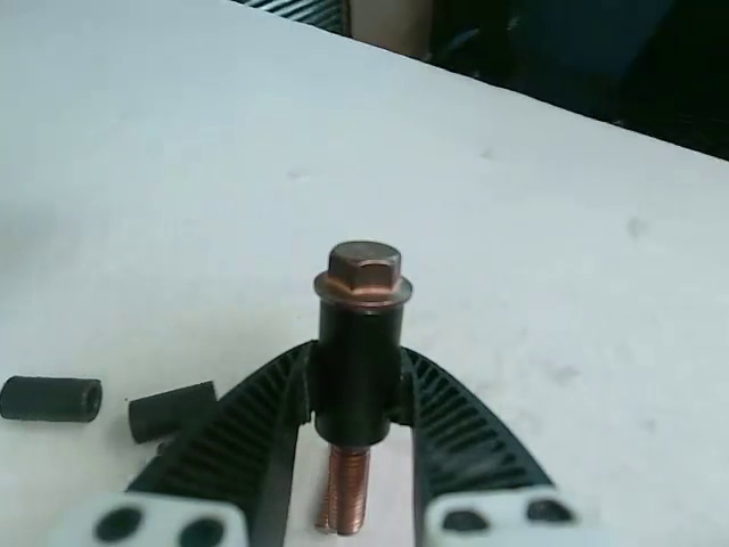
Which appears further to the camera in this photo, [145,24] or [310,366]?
[145,24]

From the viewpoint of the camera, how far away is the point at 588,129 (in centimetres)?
41.9

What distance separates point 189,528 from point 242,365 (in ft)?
0.58

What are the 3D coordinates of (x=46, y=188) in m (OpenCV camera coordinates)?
(-0.205, -0.053, 0.321)

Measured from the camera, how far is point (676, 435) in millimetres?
237

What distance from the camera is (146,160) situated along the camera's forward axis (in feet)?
1.15

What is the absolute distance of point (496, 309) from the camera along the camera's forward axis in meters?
0.28

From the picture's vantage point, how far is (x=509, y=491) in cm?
8.1

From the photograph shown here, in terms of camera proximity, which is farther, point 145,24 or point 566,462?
point 145,24

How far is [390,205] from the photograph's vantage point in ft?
1.09

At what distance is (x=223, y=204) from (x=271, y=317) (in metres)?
0.10

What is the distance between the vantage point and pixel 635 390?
25.1cm

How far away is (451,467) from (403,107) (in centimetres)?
37.7

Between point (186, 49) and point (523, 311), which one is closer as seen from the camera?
point (523, 311)

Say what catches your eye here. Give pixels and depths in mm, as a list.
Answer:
- black sleeve (358, 388): 123 mm
- copper bolt (362, 272): 116 mm

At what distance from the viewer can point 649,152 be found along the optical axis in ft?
1.32

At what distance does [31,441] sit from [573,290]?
0.906 feet

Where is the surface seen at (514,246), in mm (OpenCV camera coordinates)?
(86, -17, 316)
